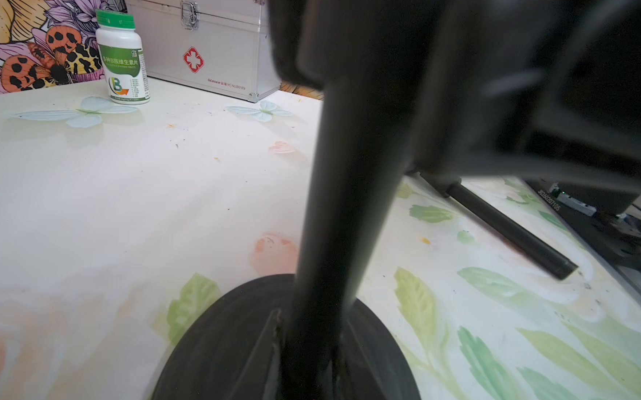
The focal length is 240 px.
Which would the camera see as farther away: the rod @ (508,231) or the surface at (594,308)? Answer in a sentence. I'd go with the rod @ (508,231).
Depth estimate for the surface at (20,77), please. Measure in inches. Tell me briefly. 13.2 inches, roughly.
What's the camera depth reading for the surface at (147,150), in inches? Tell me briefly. 10.1 inches, roughly.
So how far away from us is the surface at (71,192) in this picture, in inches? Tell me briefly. 7.4 inches.
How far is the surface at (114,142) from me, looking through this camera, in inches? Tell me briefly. Around 10.1 inches.
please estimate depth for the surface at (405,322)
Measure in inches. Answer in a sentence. It's 6.2 inches away.
